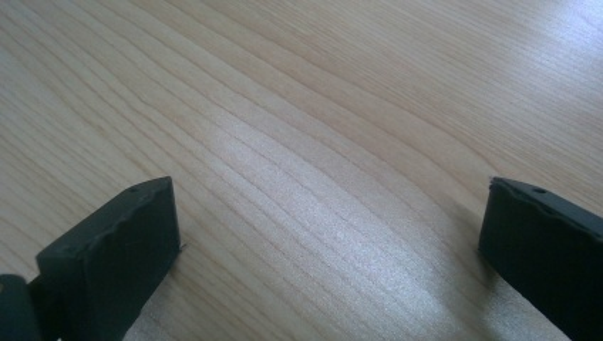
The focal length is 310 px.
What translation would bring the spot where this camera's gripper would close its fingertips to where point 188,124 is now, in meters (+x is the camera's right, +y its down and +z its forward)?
(-0.051, -0.024, 0.004)

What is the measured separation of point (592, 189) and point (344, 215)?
0.278 feet

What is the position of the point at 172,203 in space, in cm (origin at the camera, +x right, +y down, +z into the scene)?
(-3.3, 0.9, 8.0)

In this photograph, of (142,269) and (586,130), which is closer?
(142,269)

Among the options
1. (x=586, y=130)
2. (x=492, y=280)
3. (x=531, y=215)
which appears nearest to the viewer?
(x=531, y=215)

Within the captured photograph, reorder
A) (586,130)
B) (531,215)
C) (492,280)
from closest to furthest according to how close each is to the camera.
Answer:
(531,215), (492,280), (586,130)

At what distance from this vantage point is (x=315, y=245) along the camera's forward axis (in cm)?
9.7

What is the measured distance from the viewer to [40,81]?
0.415ft

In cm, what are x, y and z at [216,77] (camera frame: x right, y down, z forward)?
(-3.4, -3.8, 12.6)

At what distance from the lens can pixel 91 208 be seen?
102 mm

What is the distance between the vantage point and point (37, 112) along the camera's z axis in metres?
0.120

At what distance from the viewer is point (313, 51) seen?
13.2 centimetres

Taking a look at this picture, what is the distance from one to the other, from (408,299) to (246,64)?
106 millimetres

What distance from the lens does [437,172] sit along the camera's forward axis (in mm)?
107

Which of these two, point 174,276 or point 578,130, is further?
point 578,130

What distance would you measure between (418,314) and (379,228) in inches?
1.06

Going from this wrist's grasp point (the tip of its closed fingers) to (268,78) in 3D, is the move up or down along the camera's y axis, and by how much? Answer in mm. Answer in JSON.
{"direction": "up", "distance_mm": 44}

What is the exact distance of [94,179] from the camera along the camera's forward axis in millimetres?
107

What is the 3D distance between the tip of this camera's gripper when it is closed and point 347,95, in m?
0.038

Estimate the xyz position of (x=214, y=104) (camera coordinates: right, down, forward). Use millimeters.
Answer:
(-34, -26, 120)

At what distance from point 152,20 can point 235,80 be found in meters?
0.055

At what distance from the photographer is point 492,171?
107 millimetres

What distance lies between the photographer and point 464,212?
101 millimetres

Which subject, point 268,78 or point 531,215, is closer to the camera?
point 531,215

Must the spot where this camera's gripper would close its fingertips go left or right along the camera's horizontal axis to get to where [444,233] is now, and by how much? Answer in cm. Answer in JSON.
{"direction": "right", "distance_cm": 3.7}

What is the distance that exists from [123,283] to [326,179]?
0.066 meters

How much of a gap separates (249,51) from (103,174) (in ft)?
0.245
